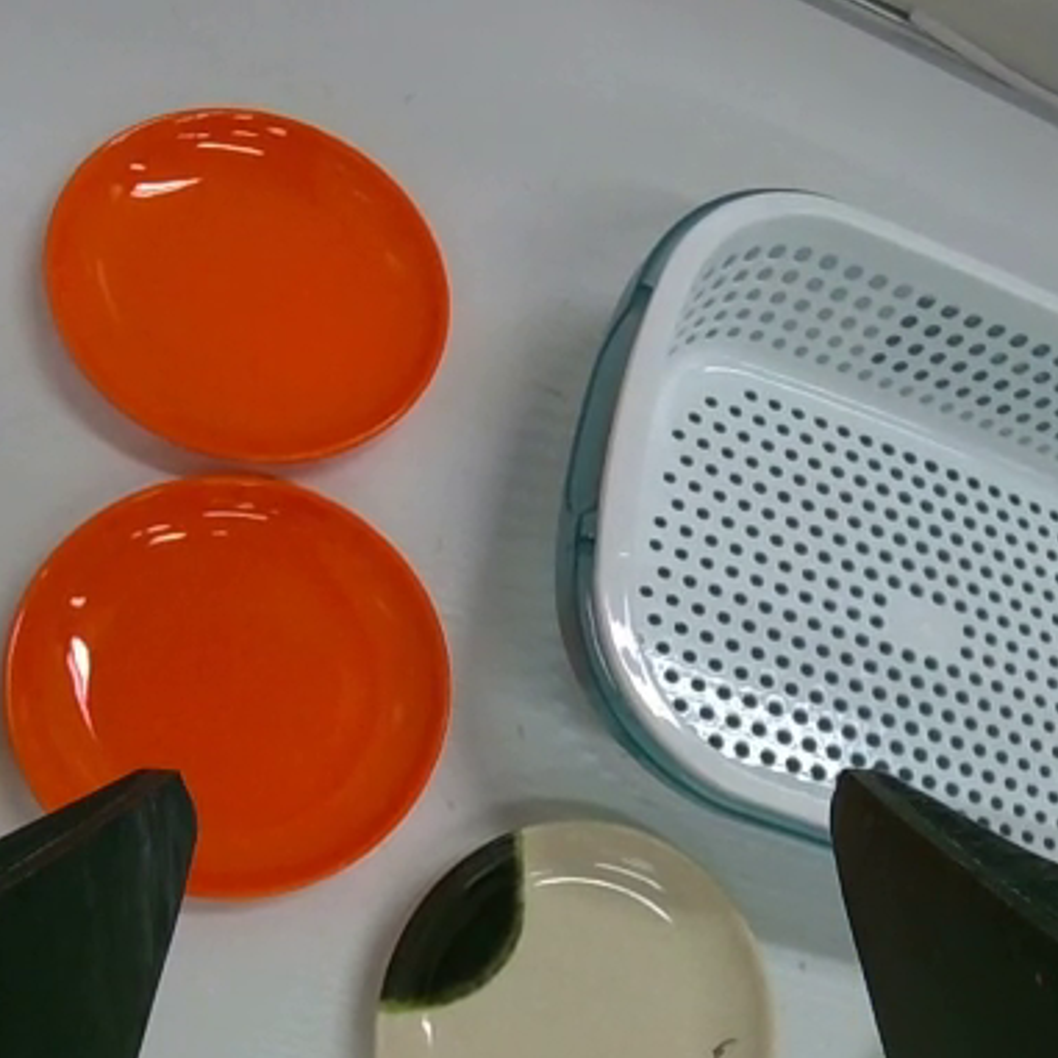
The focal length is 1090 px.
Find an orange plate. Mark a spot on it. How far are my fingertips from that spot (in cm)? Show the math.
Where the fingertips would meet: pixel (506, 792), depth ≈ 14.9 cm
Orange plate: pixel (223, 631), depth ≈ 39.5 cm
Forward = object depth − fingertip depth = 39.5 − 14.9 = 24.6 cm
Right of the fingertips ≈ -11.3 cm
Down from the fingertips ≈ -3.2 cm
Straight-line distance = √(forward² + right² + down²) = √(24.6² + (-11.3)² + (-3.2)²) = 27.3 cm
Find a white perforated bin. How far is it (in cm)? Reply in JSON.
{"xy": [914, 520], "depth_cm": 50.2}
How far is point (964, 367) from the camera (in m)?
0.479
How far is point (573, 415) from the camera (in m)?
0.466
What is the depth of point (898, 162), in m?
0.558
